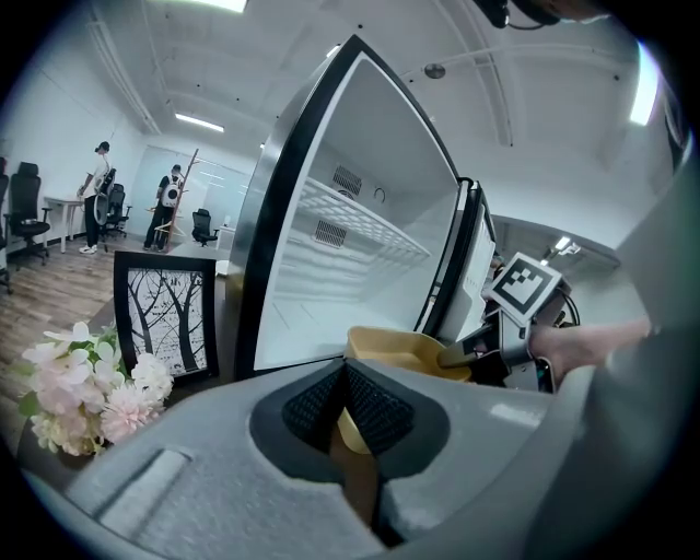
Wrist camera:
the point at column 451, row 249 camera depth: 39 centimeters
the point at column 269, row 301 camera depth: 15 centimeters
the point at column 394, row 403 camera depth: 6 centimeters
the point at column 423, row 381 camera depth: 7 centimeters
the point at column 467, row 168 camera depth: 205 centimeters
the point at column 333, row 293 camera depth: 48 centimeters
